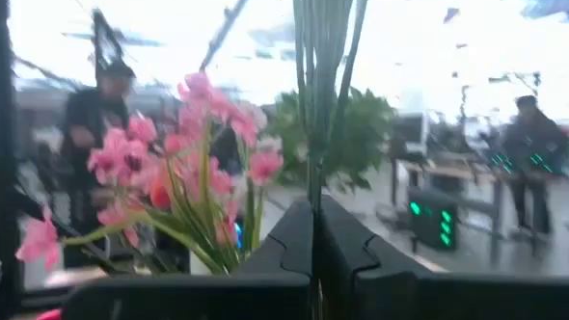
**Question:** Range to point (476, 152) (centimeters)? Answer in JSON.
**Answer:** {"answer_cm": 353}

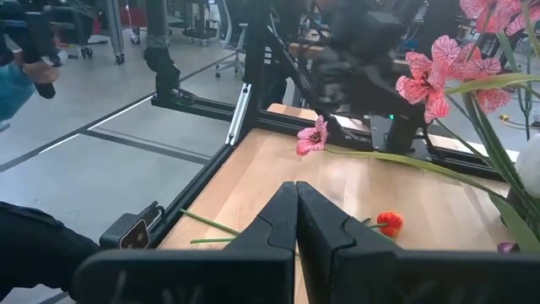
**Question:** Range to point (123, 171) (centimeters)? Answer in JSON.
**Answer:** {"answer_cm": 171}

